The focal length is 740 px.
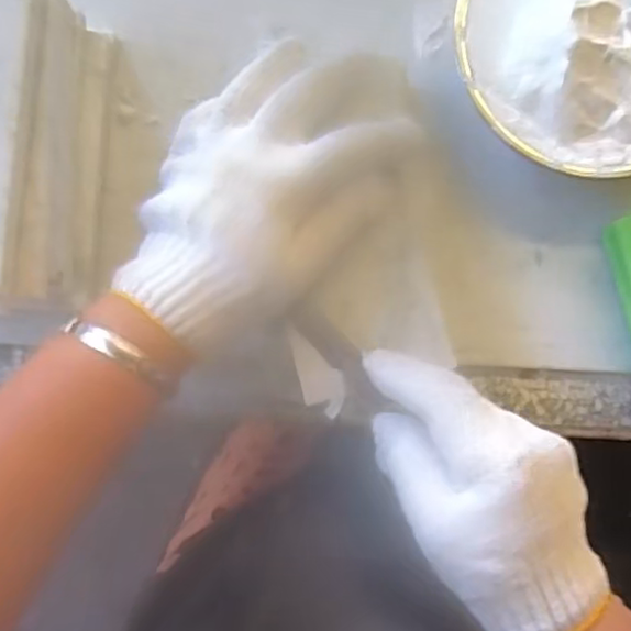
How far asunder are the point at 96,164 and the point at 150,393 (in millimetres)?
153

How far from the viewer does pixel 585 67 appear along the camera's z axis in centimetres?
37.9

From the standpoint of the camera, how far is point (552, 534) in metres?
0.296

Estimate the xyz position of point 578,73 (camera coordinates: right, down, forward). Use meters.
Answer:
(0.137, -0.125, 0.379)

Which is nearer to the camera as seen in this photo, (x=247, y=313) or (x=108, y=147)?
(x=247, y=313)

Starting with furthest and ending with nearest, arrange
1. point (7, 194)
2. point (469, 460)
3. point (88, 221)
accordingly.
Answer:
point (88, 221) → point (7, 194) → point (469, 460)

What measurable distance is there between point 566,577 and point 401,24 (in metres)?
0.320

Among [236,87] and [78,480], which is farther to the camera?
[236,87]

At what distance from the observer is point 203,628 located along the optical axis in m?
0.428

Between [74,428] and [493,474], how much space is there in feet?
0.567

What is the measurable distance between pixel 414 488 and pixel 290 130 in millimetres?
179

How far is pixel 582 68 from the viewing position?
379mm

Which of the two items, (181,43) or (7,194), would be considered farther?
(181,43)

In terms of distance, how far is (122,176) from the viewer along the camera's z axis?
0.435 meters

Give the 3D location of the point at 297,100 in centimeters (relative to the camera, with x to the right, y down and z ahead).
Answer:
(-0.7, -10.4, 37.1)

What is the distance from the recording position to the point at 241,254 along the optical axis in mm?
340

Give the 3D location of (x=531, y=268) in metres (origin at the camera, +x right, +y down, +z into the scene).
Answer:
(0.127, -0.027, 0.424)

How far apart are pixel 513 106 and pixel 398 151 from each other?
0.071 metres

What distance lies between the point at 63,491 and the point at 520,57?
30.7cm

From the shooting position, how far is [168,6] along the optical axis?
0.447m

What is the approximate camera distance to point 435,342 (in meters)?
0.364

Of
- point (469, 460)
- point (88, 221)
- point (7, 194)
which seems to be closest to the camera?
point (469, 460)

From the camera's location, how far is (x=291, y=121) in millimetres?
367
